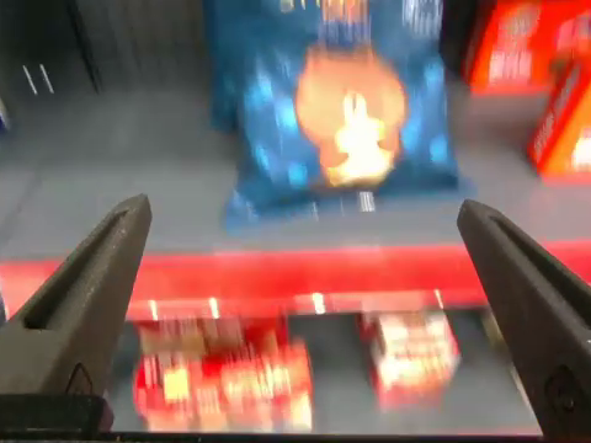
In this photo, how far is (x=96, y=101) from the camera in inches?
18.99

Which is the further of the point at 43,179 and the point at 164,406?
the point at 164,406

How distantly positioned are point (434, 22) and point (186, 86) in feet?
1.01

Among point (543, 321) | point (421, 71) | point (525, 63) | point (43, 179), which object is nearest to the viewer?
point (543, 321)

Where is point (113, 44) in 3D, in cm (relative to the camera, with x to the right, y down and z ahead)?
(-21.7, -21.2, 47.3)

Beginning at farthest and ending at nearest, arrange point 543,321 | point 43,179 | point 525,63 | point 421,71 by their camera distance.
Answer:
point 525,63, point 43,179, point 421,71, point 543,321

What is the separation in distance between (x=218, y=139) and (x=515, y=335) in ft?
1.20

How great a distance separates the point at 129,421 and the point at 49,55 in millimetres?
515

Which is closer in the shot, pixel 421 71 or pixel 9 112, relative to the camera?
pixel 421 71

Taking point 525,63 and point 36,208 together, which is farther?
point 525,63

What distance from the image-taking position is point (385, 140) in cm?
32.3

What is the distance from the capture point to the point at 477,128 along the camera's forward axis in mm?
420

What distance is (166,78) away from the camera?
0.50 metres

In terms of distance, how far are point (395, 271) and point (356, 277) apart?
0.096 feet

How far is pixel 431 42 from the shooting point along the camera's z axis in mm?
329

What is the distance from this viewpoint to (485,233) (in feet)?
0.36

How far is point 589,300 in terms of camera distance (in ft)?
0.28

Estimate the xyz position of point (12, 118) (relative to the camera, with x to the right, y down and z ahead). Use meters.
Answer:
(-0.329, -0.120, 0.456)

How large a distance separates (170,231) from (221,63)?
0.621 feet

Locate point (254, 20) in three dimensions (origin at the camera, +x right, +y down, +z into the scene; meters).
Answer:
(-0.031, -0.150, 0.299)

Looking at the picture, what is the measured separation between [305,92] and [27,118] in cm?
35.5

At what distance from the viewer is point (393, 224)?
0.32 m

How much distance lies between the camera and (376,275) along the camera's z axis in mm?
305
